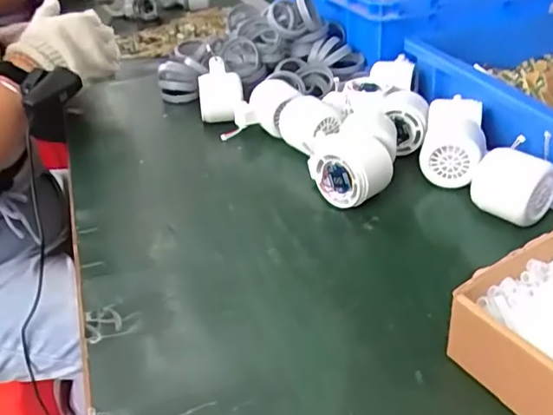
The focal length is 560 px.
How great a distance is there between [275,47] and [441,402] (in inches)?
22.25

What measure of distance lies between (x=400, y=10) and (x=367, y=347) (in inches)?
18.99

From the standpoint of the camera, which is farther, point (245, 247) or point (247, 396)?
point (245, 247)

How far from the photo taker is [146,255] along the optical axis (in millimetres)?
481

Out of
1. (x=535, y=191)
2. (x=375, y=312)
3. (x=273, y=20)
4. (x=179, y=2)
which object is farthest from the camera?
(x=179, y=2)

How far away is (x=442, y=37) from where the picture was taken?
0.74m

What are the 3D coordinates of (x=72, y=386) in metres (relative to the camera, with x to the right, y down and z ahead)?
(-0.300, 0.263, 0.817)

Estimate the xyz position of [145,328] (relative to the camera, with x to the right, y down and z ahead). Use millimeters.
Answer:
(-95, 87, 403)

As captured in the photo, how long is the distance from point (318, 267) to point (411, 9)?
0.41 meters

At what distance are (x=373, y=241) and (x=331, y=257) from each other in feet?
0.14

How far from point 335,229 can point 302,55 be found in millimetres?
368

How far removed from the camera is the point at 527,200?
0.46 meters

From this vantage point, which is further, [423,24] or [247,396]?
[423,24]

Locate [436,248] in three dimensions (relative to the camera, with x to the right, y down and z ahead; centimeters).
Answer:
(14.1, 3.6, 49.0)

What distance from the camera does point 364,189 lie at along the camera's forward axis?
19.85 inches

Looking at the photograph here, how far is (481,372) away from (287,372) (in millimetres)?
121

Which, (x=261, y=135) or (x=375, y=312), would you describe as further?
(x=261, y=135)

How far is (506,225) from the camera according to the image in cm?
49.9

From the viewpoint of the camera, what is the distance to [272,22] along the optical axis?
0.82 metres

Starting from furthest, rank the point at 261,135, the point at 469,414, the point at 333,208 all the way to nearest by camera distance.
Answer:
the point at 261,135
the point at 333,208
the point at 469,414

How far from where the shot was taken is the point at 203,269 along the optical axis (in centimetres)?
46.6

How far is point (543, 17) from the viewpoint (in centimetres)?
78.6

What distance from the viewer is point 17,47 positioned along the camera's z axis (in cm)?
63.0
